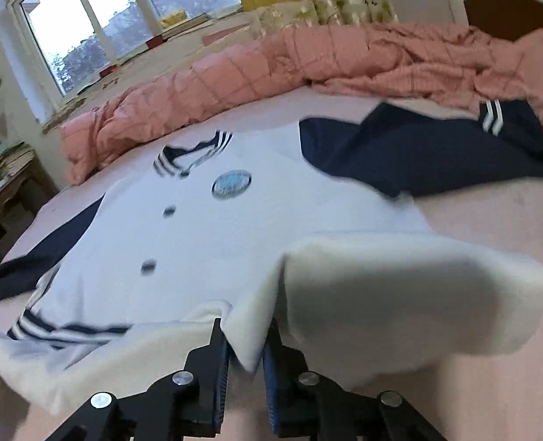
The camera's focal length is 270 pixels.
The crumpled pink quilt at <355, 66> vs pixel <228, 35>: is the first one nearer the camera? Answer: yep
does the camera sit more than 0.1 m from pixel <237, 244> Answer: yep
Can you measure pixel <407, 216> to pixel <105, 218>? Answer: approx. 0.482 m
